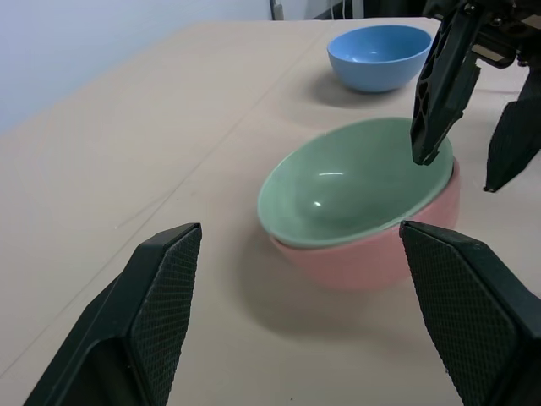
### I need the actual distance from the green bowl located at x=356, y=183 to pixel x=118, y=256, not the on-screen one. Answer "unknown" if you can't see it.
8.7 inches.

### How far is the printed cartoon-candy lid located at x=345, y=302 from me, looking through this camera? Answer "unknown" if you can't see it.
unknown

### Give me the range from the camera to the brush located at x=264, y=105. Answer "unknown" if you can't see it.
unknown

### From the camera's point of view, which is nearer: pixel x=359, y=30 or pixel x=423, y=218?
Pixel x=423, y=218.

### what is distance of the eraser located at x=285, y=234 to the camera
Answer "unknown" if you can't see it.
unknown

